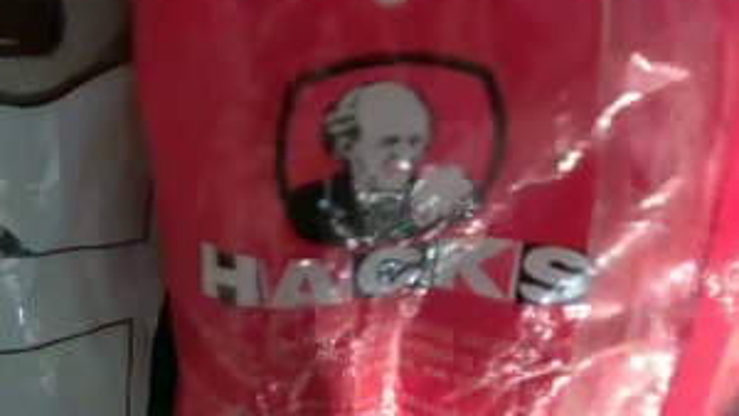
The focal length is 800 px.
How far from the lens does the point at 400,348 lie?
0.072 meters

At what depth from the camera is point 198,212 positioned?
0.067 m

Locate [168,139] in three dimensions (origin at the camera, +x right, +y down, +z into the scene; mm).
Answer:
(-17, -6, 66)

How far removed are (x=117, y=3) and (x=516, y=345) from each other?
0.045m

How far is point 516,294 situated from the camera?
0.070 metres

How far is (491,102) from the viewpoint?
0.207 ft

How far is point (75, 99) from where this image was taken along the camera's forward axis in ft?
0.220

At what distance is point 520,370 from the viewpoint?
0.239 feet

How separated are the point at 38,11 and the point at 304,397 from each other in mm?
41

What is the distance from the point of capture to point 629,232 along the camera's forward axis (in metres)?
0.069

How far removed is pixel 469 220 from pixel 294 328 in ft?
0.059

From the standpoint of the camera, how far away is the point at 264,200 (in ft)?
0.213

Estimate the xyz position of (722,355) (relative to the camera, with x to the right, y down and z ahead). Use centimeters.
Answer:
(3.3, 1.4, 7.8)

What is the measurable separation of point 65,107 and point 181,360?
2.7 cm

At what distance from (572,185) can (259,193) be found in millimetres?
25

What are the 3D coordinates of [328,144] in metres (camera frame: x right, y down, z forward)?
(-0.003, -0.005, 0.063)

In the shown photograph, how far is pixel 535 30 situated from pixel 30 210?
0.044 metres

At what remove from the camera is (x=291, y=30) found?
6.0 centimetres
